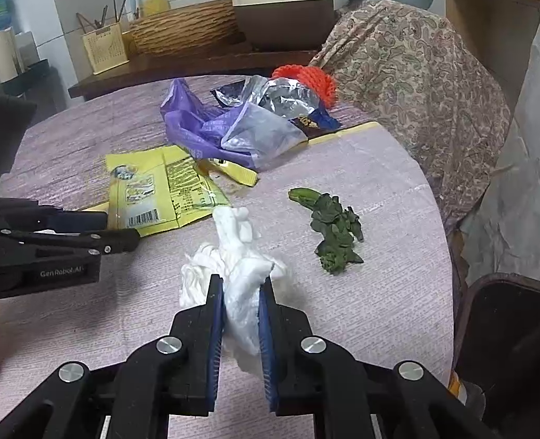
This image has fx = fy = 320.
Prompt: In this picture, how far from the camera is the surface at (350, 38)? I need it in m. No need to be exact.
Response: 0.64 m.

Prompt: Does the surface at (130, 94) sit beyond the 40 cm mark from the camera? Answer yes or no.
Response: Yes.

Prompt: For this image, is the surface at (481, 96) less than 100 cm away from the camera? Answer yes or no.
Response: Yes.

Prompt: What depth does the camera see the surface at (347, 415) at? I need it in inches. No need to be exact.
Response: 2 in.

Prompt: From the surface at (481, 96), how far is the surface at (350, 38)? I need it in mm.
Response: 395 mm.

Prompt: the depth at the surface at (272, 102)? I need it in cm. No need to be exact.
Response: 32 cm.

